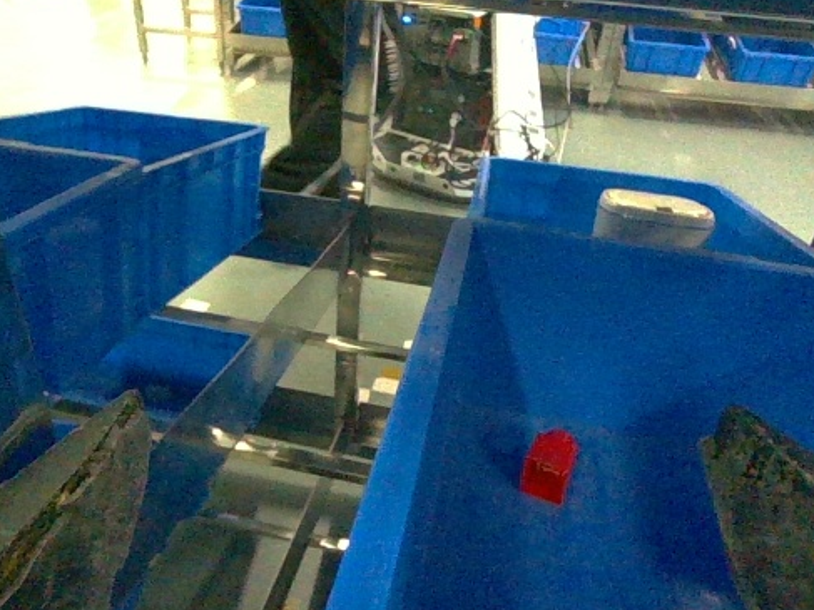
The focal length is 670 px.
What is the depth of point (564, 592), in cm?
42.0
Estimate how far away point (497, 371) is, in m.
0.572
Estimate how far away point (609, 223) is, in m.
0.820
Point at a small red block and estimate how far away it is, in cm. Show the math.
Location: (550, 465)
Endpoints: (538, 498), (559, 428)
Apparent size = sqrt((559 - 538)**2 + (498 - 428)**2) = 73 px
Physical size ~ 5.7 cm
Distance from the camera = focal length * physical size / apparent size = 670 * 5.7 / 73 = 52.3 cm
